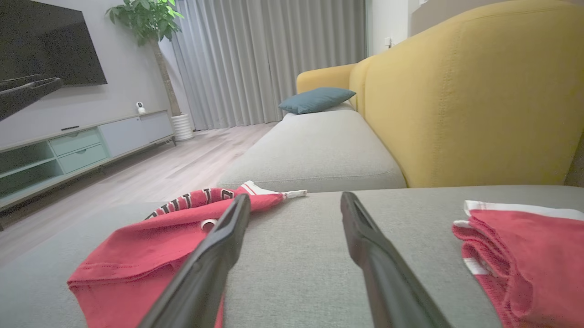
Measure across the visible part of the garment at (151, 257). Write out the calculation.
Actual size ≈ 32.4 cm
Edge pixels: (83, 311), (250, 181)
Size in the image = √((250 - 83)² + (311 - 181)²) = 212 px
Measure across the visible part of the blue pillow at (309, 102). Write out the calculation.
Actual size ≈ 52.1 cm
Edge pixels: (284, 110), (350, 90)
Size in the image = √((350 - 284)² + (110 - 90)²) = 69 px
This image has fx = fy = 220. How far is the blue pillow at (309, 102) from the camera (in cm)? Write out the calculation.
Depth = focal length × actual size / size in the image = 220 × 52.1 / 69 = 166.1 cm
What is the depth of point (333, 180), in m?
0.593
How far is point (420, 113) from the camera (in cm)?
50.7
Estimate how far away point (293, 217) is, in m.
0.353
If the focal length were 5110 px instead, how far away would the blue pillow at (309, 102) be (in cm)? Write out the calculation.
Depth = focal length × actual size / size in the image = 5110 × 52.1 / 69 = 3858.4 cm
